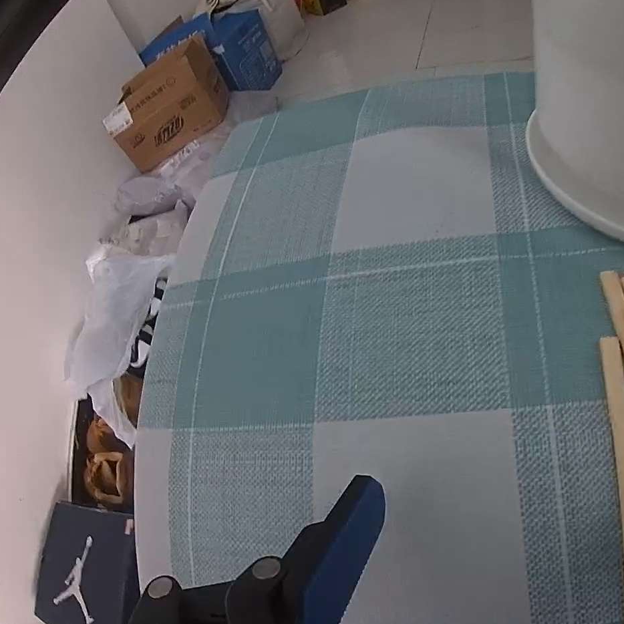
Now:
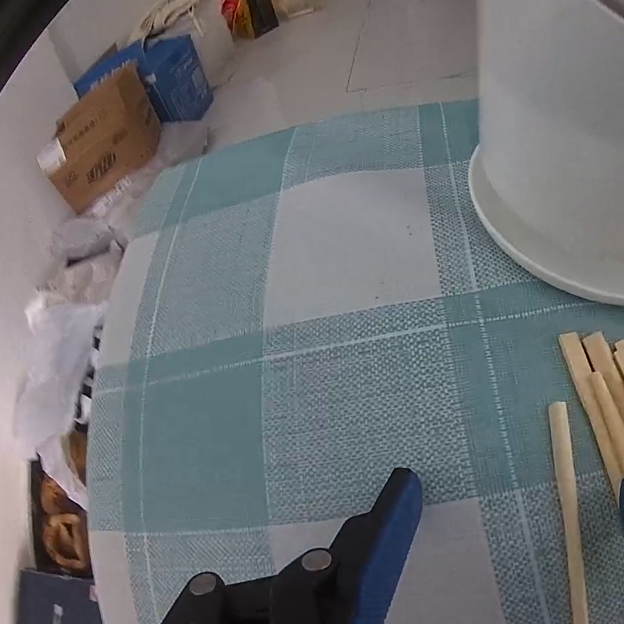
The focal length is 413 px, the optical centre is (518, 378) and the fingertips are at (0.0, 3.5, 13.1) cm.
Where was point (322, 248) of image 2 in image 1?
[390, 189]
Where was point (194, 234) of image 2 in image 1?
[270, 175]
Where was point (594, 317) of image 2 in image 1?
out of view
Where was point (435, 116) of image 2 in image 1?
[499, 84]
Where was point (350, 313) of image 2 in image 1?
[411, 243]
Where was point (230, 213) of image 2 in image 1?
[305, 158]
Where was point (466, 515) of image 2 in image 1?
[499, 425]
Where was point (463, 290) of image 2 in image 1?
[516, 230]
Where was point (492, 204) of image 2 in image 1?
[545, 155]
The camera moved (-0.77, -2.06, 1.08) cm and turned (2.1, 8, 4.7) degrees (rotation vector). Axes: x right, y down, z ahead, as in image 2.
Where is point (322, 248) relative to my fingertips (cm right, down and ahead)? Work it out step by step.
Same point in image 1: (390, 189)
Lens distortion: too large to triangulate
Estimated depth ≈ 14.6 cm
Right of the camera ≈ -7.8 cm
Down from the camera ≈ -5.2 cm
From the fingertips = (right, down, depth) - fingertips = (-7.8, -5.2, 14.6) - (0.0, 3.5, 13.1) = (-7.8, -8.7, 1.5) cm
Between the fingers? no
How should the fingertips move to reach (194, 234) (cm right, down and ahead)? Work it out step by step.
Same point in image 1: (270, 175)
Lens distortion: too large to triangulate
Estimated depth ≈ 14.1 cm
Right of the camera ≈ -15.3 cm
Down from the camera ≈ -6.8 cm
From the fingertips = (right, down, depth) - fingertips = (-15.3, -6.8, 14.1) - (0.0, 3.5, 13.1) = (-15.3, -10.3, 1.0) cm
Between the fingers? no
